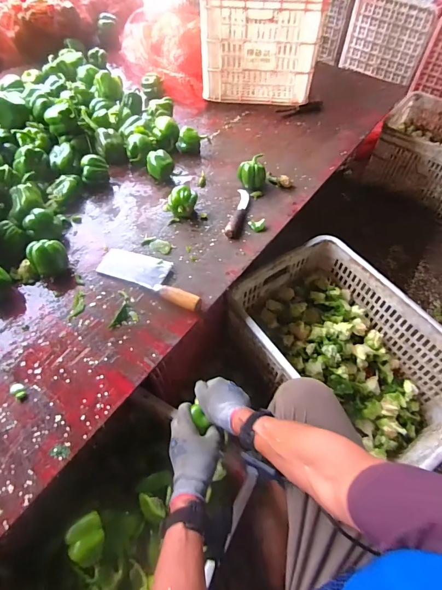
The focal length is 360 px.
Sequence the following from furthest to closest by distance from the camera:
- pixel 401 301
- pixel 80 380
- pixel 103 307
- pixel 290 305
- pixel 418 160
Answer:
1. pixel 418 160
2. pixel 290 305
3. pixel 401 301
4. pixel 103 307
5. pixel 80 380

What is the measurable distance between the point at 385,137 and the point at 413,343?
90.6cm

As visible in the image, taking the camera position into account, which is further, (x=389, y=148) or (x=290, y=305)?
(x=389, y=148)

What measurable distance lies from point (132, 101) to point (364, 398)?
3.564 feet

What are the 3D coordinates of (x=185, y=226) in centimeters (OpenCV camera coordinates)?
(-8.7, -16.9, 88.3)

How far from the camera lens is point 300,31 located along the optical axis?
40.81 inches

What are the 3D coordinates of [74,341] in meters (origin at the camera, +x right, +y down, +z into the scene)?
(-0.283, 0.090, 0.693)

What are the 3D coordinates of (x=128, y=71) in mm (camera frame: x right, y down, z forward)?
(-345, -834, 1346)

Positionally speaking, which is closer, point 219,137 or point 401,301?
point 401,301

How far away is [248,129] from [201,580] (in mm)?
1202

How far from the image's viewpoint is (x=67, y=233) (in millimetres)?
858

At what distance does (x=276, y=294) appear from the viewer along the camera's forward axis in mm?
1006

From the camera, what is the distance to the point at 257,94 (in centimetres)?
116.1

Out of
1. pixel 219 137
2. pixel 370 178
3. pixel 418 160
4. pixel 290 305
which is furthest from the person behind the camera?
pixel 370 178

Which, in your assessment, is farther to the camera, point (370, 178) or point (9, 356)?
point (370, 178)

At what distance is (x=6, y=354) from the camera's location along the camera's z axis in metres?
0.685

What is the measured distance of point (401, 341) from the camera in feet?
2.960

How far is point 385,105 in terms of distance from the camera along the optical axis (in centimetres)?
143.9

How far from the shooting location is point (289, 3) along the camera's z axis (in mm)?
1001

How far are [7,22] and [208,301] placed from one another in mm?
1258

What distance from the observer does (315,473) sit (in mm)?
429

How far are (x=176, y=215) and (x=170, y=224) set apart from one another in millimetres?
37

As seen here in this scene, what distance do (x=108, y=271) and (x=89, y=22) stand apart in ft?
3.692
